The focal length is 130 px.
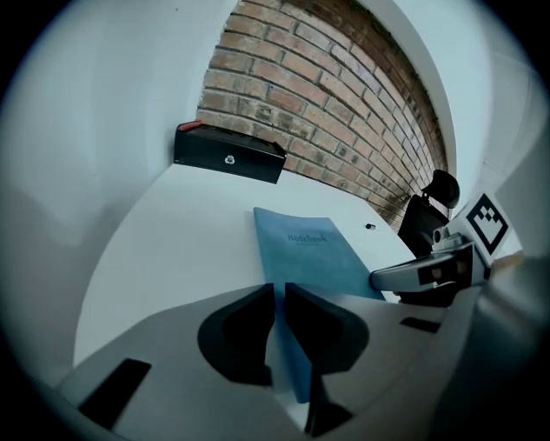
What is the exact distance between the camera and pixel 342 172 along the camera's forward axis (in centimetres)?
50.5

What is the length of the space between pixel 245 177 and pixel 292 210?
0.134 metres

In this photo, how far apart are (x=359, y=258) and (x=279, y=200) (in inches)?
7.12

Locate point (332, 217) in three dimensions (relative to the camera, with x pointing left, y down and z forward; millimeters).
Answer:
(-140, -8, 305)

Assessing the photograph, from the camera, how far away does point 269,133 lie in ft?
1.173

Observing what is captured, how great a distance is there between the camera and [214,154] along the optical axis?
241 mm

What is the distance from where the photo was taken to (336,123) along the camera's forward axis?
0.363 meters

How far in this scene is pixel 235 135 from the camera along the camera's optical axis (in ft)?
1.001

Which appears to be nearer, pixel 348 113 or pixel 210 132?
pixel 210 132

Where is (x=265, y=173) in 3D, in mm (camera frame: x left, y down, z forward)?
(23, -110, 296)

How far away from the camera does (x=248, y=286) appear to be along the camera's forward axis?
0.122 m

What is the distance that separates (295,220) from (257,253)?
75 millimetres

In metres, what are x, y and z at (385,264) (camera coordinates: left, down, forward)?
(-0.251, 0.102, 0.239)

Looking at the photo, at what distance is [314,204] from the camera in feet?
1.042

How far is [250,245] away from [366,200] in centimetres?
75.7

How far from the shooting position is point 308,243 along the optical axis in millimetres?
166

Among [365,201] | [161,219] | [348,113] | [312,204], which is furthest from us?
[365,201]

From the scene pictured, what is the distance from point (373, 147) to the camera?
444mm

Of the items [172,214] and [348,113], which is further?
[348,113]

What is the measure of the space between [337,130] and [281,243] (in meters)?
0.465

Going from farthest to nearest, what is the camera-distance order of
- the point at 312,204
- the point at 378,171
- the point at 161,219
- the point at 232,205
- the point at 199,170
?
1. the point at 378,171
2. the point at 312,204
3. the point at 199,170
4. the point at 232,205
5. the point at 161,219

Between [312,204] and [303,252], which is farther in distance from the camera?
[312,204]

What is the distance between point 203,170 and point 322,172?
42.5cm
